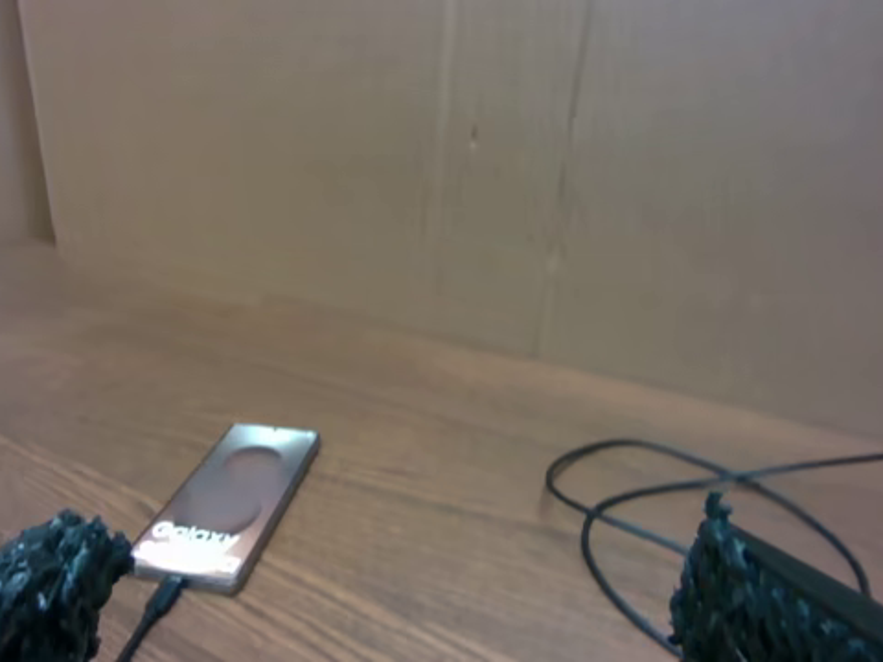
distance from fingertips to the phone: 32.3 cm
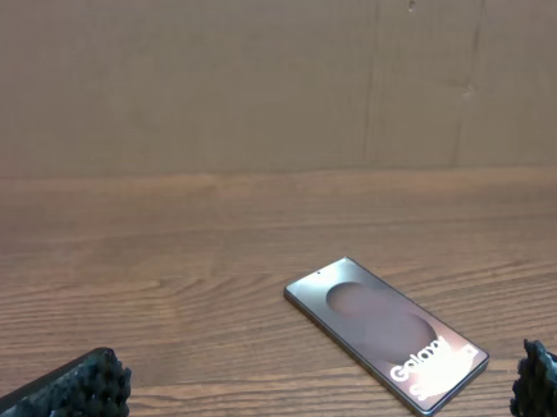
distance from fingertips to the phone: 23.6 cm
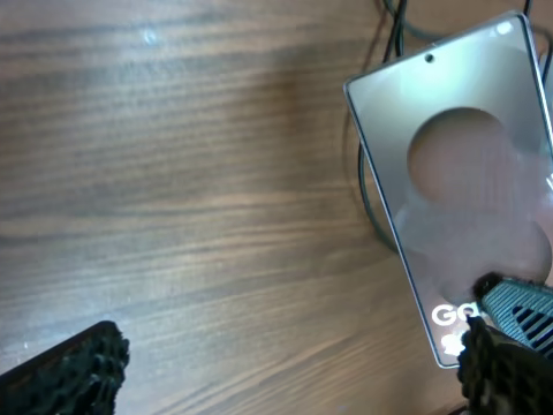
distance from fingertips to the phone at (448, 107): 12.5 cm
